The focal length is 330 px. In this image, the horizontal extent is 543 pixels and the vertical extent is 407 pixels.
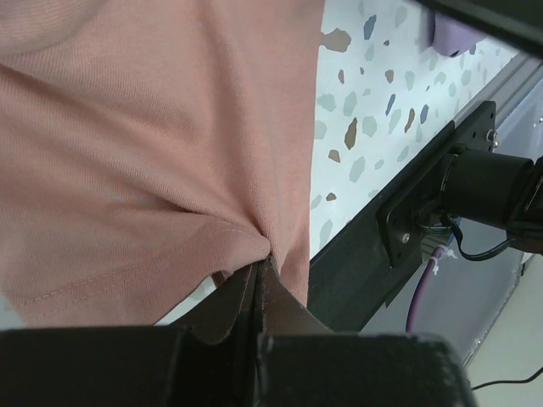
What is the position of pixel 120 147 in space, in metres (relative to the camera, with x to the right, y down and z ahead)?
(-0.059, -0.022, 0.123)

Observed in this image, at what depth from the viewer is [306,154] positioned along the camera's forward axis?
7.35 inches

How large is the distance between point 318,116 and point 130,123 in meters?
0.109

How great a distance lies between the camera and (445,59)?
27.1cm

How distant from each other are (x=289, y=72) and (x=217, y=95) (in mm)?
45

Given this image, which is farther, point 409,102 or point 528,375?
point 528,375

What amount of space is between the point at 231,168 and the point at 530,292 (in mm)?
814

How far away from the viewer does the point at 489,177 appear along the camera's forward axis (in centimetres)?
27.0

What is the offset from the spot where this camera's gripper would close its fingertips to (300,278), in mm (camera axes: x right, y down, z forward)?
(22, 17, 40)

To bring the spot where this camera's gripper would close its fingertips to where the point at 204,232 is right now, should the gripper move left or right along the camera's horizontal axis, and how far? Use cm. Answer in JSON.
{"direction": "left", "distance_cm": 2.3}

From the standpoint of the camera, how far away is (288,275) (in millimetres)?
185

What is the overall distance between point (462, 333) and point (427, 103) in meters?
0.440

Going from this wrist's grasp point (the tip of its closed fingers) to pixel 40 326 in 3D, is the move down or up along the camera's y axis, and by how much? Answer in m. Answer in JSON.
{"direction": "down", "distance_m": 0.021}

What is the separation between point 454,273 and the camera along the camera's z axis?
431 mm

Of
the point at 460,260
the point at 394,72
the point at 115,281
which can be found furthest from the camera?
the point at 460,260

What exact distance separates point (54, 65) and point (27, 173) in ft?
0.120

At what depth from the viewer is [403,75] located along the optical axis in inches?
9.46

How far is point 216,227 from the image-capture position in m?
0.141

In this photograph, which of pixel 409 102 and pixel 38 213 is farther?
pixel 409 102

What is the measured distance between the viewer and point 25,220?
112 millimetres

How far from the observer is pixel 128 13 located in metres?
0.116

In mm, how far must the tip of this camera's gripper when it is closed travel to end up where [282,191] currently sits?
41

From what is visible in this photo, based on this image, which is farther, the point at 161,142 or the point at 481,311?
the point at 481,311

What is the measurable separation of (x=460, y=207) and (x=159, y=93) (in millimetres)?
266

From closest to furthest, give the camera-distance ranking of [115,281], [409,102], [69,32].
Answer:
1. [69,32]
2. [115,281]
3. [409,102]

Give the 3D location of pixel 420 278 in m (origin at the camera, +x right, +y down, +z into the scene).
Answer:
(0.158, 0.080, 0.362)

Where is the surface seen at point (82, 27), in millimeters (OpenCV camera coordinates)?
(-64, -59, 108)
